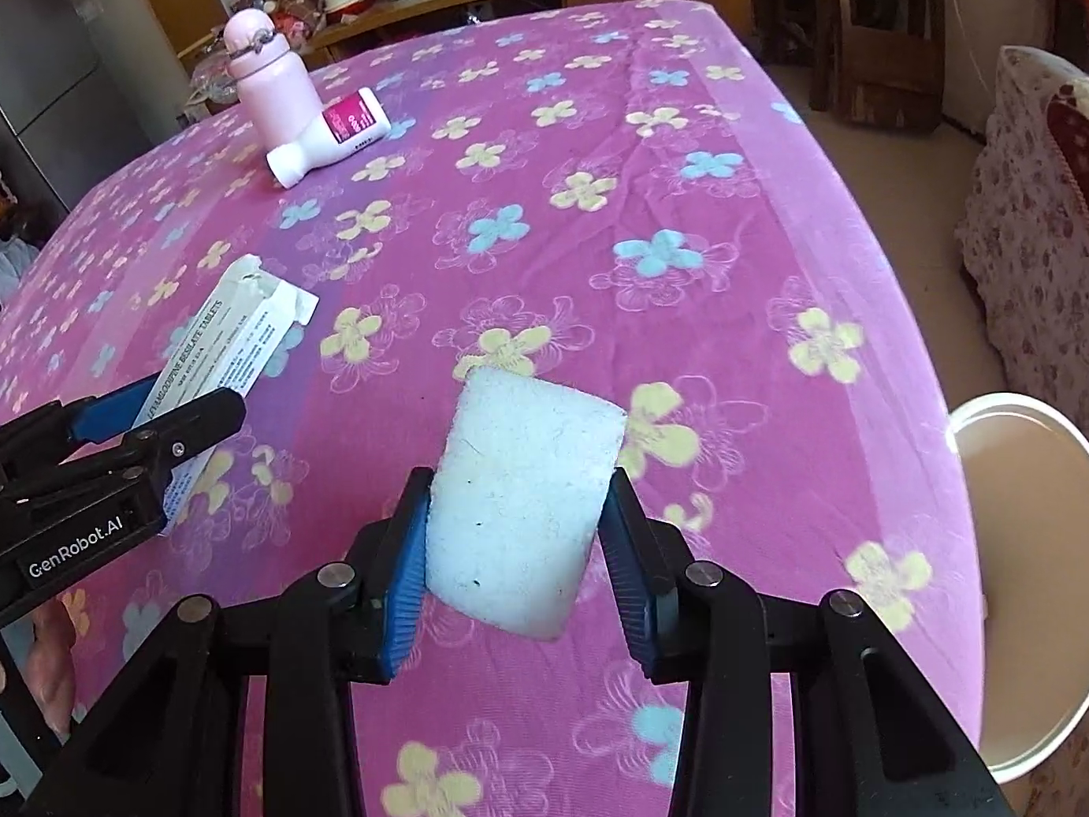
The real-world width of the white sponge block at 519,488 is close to 0.037m.
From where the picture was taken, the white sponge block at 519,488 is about 0.102m away.
